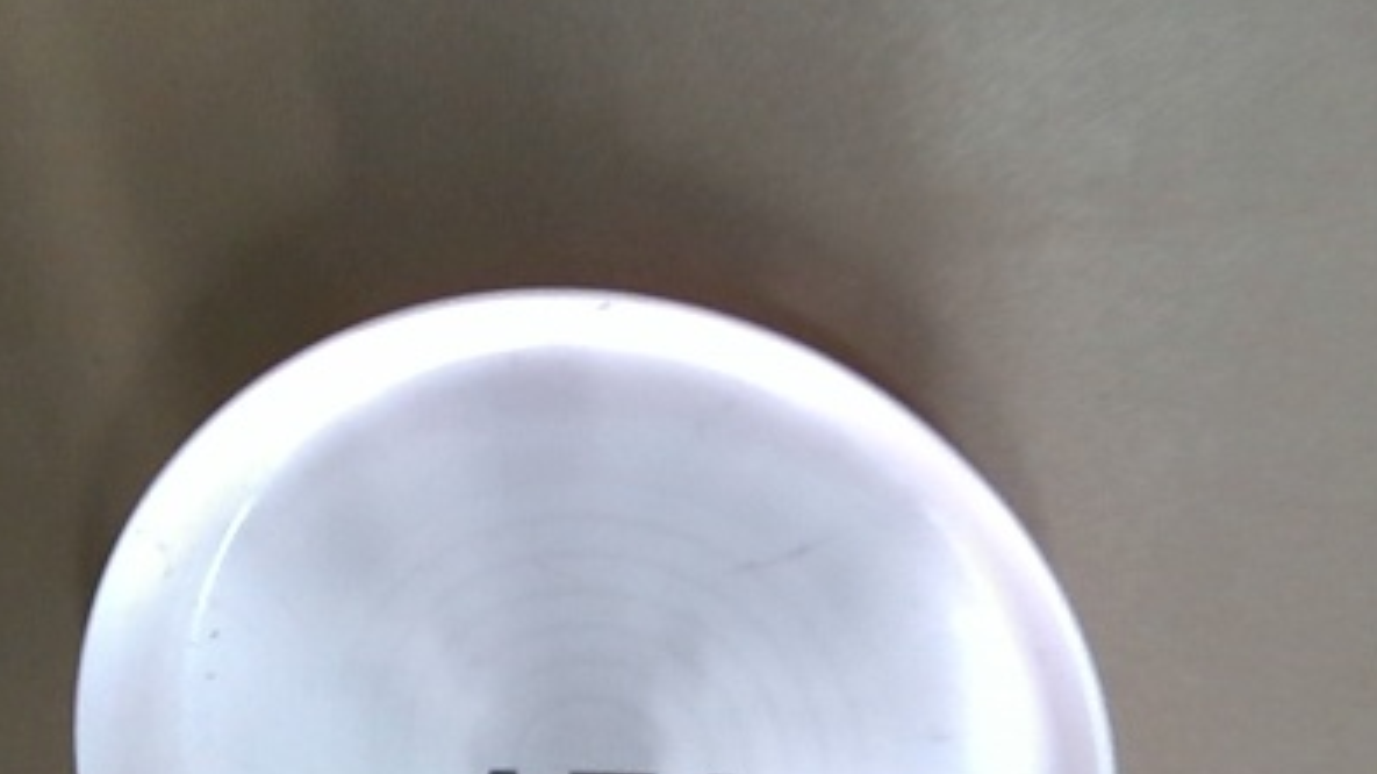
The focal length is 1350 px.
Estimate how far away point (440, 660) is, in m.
0.25
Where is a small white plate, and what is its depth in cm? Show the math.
Pixel: (535, 531)
Endpoints: (82, 677), (1102, 721)
Size in pixels = sqrt((1102 - 82)^2 + (721 - 677)^2) = 1021 px
Real size ≈ 18.2 cm
Distance = focal length * real size / size in pixels = 1350 * 18.2 / 1021 = 24.1 cm
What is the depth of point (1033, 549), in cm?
21.7
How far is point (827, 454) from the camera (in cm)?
23.1
